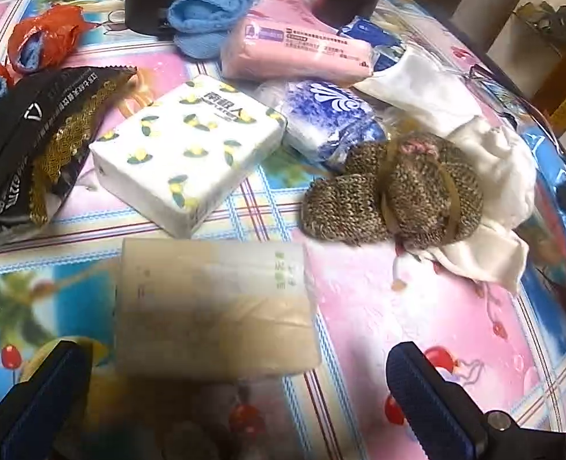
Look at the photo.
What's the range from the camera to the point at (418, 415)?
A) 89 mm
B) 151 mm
A

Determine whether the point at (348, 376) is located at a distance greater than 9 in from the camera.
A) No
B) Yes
A

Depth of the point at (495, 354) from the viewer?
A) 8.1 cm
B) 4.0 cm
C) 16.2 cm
C

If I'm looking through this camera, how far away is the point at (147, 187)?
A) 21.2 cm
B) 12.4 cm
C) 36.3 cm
B

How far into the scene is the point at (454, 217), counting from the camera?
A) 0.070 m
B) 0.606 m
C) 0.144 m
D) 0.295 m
C

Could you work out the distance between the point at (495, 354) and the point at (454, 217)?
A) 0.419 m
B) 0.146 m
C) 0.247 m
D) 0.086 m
D

